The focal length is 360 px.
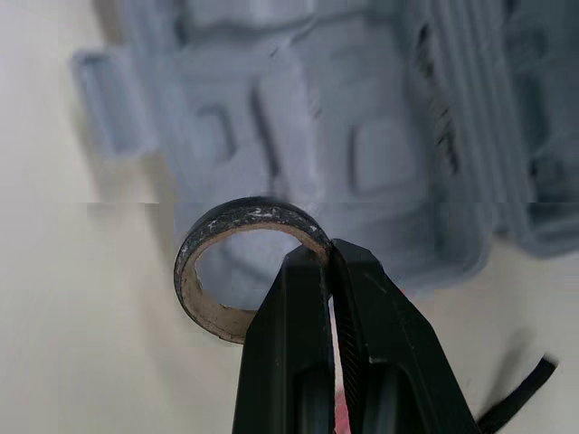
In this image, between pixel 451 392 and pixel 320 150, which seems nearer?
pixel 451 392

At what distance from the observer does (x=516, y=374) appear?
168mm

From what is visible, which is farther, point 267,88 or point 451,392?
point 267,88

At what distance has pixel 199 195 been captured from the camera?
5.52 inches

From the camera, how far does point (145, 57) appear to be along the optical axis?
0.435 feet

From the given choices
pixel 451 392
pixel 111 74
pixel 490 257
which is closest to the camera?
pixel 451 392

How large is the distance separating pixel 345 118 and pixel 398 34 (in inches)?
1.51

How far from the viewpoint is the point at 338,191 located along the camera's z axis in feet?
0.477

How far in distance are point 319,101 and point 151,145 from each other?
0.067 meters

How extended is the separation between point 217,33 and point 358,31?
0.055 metres

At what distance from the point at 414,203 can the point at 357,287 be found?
0.283 feet

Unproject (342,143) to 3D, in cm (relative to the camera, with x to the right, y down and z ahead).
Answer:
(2.0, -3.0, 14.4)

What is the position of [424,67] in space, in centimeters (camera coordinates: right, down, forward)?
(5.1, -5.8, 13.6)

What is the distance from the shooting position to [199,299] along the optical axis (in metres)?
0.084

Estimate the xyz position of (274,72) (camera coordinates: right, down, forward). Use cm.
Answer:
(-0.7, -5.6, 13.8)

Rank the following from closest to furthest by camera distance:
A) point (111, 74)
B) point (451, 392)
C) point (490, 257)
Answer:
point (451, 392)
point (111, 74)
point (490, 257)

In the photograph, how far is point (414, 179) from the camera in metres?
0.146

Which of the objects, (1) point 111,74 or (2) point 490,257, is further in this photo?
(2) point 490,257

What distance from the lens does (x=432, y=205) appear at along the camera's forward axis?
0.147m

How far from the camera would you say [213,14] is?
0.435 feet

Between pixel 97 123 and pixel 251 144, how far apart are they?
57mm

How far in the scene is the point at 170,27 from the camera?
133mm

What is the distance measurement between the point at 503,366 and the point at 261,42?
179mm
